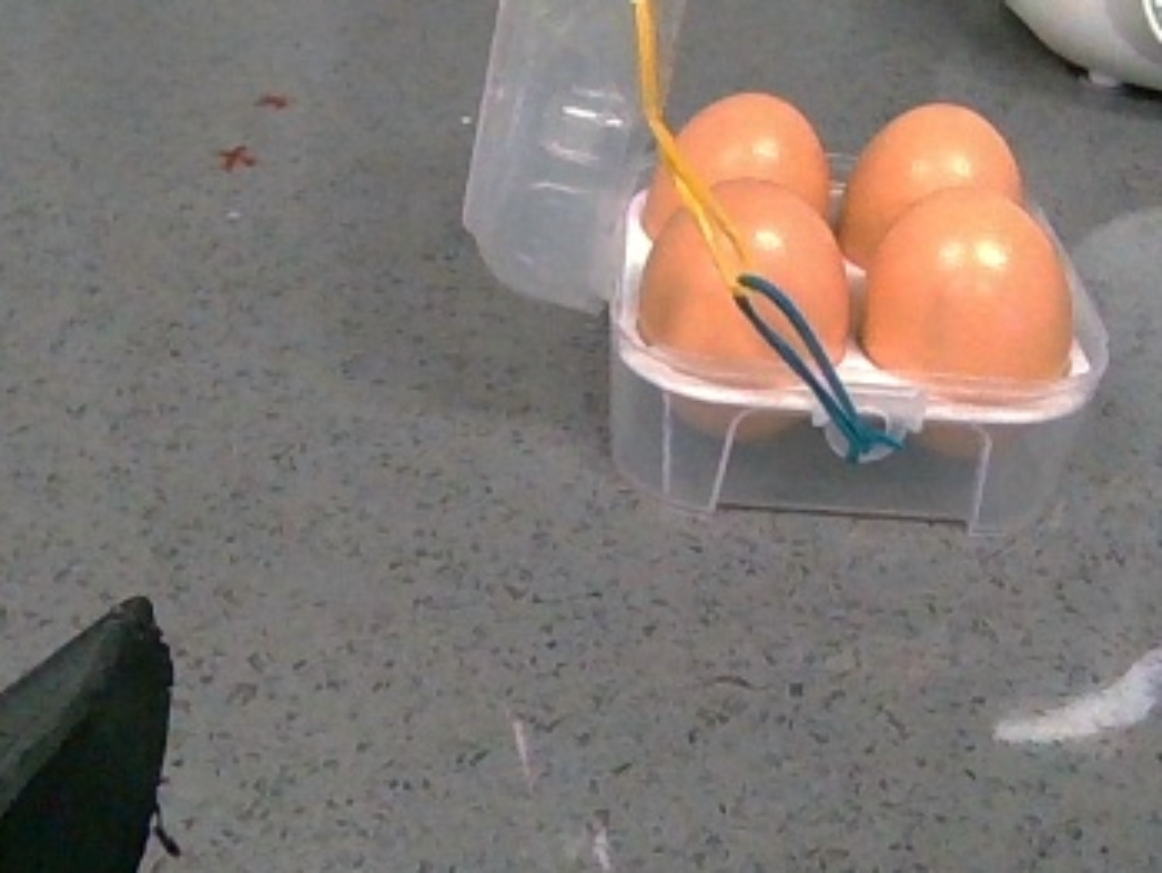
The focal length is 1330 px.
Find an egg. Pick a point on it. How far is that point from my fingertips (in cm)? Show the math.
Where the fingertips would meet: pixel (706, 650), depth ≈ 10.2 cm
Egg: pixel (937, 148), depth ≈ 29.3 cm
Ahead = object depth − fingertip depth = 29.3 − 10.2 = 19.1 cm
Right of the fingertips ≈ 6.8 cm
Down from the fingertips ≈ -7.0 cm
Straight-line distance = √(ahead² + right² + down²) = √(19.1² + 6.8² + (-7.0)²) = 21.4 cm
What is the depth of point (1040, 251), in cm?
25.7
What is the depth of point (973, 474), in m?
0.26
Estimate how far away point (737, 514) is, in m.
0.27
